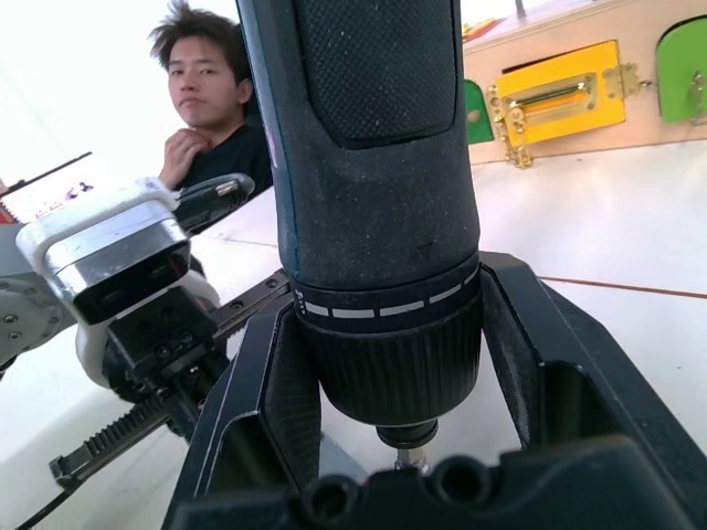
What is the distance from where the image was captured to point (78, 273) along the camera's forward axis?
0.407 feet

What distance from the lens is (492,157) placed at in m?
0.429

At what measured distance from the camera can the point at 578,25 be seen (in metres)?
0.329

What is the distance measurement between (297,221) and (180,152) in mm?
871

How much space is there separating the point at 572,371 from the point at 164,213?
12.5 centimetres

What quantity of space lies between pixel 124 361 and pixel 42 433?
166 mm

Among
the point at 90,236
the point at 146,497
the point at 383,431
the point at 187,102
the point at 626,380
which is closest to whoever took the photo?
the point at 626,380

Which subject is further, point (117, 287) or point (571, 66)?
point (571, 66)

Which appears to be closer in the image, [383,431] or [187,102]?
[383,431]

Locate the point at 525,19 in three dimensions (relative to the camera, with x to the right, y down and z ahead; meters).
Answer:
(0.145, -0.206, 0.360)

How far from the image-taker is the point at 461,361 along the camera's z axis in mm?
82

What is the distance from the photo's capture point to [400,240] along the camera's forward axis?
7.0cm

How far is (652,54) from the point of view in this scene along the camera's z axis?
1.019 ft

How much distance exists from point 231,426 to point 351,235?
3.3 centimetres

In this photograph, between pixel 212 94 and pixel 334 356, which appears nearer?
pixel 334 356

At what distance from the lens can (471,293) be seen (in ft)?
0.259

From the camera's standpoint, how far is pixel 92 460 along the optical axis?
0.168 metres

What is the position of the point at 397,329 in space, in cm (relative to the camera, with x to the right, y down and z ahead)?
(0.7, 1.2, 7.4)

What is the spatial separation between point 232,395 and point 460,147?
0.054 m

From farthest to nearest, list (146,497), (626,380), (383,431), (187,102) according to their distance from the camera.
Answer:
(187,102)
(146,497)
(383,431)
(626,380)

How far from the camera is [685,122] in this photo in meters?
0.323

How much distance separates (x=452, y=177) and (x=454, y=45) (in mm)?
21

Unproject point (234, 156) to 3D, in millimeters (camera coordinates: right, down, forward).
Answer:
(-243, -217, 880)
